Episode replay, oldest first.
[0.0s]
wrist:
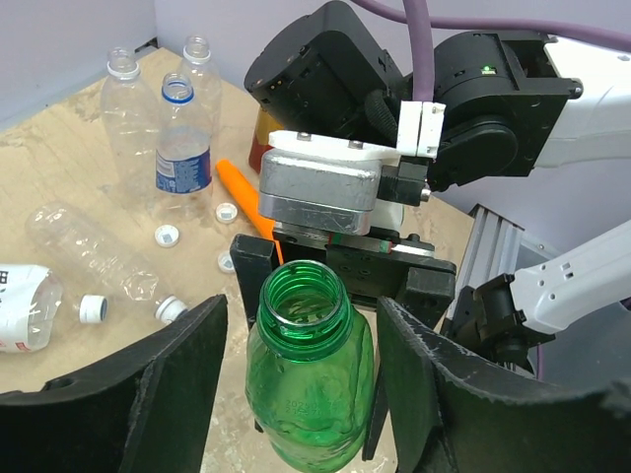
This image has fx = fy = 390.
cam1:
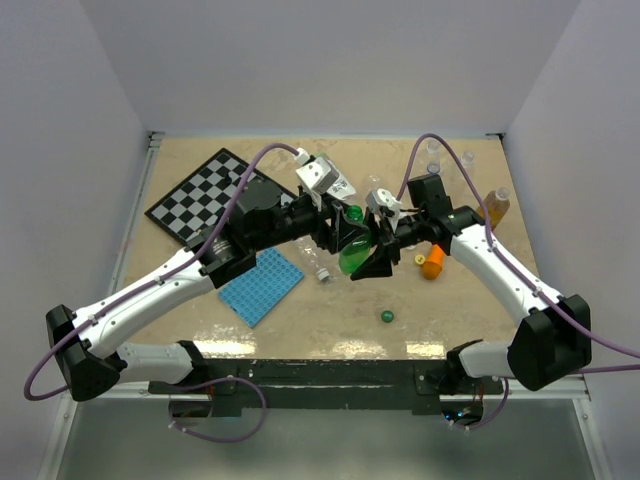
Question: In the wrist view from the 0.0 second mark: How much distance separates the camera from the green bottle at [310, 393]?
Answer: Maybe 13.8 cm.

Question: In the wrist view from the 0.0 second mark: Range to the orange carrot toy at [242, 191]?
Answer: The camera is 57.0 cm from the orange carrot toy at [242, 191].

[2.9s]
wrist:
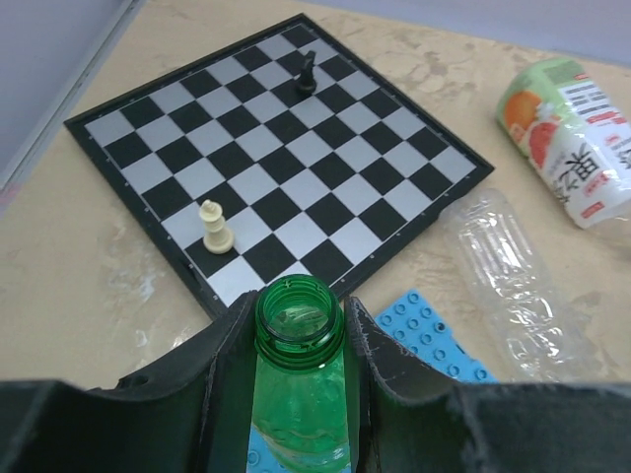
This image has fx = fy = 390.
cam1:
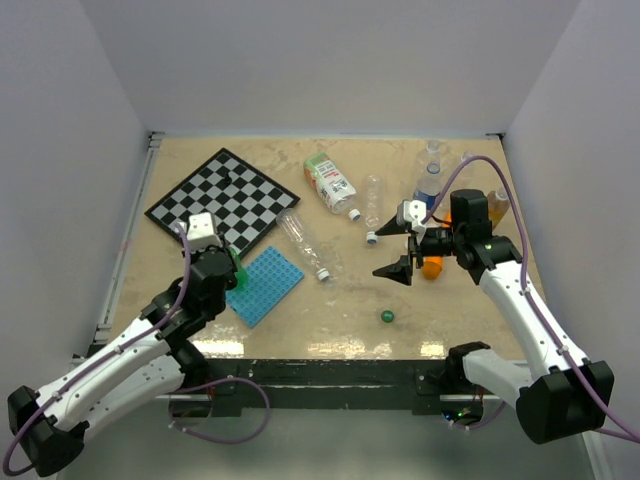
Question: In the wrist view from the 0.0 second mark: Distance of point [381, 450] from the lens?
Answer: Estimated at 44.4 cm.

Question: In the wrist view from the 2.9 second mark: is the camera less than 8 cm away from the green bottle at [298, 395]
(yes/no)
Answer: no

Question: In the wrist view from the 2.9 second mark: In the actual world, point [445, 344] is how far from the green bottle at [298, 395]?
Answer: 21.3 cm or so.

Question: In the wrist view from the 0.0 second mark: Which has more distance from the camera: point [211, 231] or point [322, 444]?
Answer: Farther: point [211, 231]

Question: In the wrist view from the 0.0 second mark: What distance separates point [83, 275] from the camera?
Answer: Around 43.2 cm.

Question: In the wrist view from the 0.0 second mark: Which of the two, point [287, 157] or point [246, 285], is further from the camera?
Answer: Looks like point [246, 285].

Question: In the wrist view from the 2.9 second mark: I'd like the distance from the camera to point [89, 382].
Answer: Roughly 29.4 cm from the viewpoint.

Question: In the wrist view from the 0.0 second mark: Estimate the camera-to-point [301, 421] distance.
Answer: Point [301, 421] sits about 14.4 cm away.

